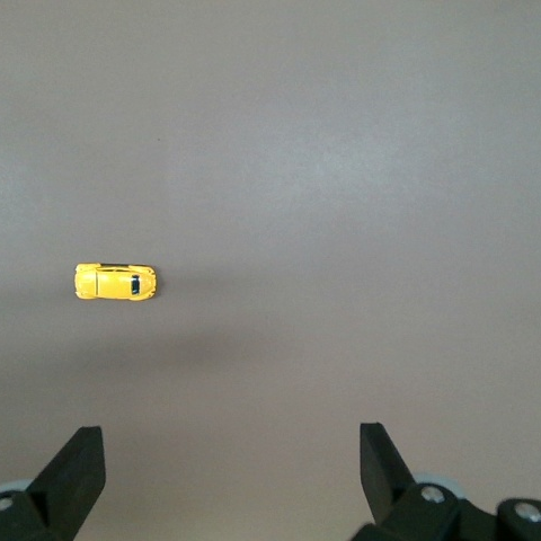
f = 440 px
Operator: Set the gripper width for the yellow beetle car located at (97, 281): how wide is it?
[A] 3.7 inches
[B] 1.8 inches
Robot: B
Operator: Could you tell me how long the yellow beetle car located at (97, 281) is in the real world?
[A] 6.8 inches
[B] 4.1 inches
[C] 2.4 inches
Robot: B
